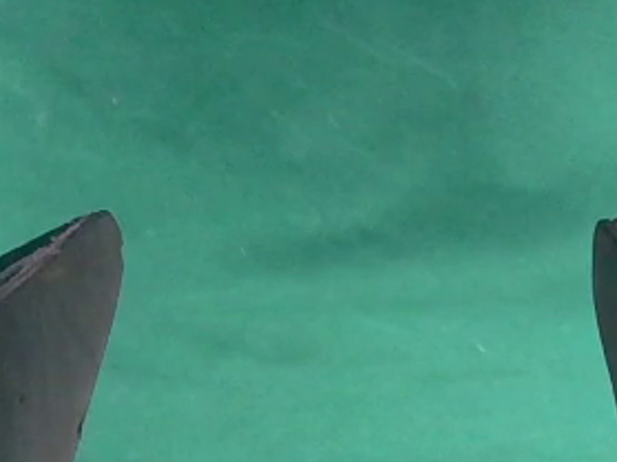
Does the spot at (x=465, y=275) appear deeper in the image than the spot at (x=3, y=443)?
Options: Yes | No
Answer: Yes
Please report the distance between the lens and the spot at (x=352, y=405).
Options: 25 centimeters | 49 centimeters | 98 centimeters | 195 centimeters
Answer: 25 centimeters
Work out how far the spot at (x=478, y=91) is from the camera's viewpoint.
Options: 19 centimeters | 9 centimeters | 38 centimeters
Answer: 19 centimeters
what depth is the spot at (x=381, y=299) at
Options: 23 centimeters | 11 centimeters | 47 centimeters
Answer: 23 centimeters
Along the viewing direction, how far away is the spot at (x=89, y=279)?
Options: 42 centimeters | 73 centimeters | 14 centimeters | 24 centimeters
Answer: 14 centimeters
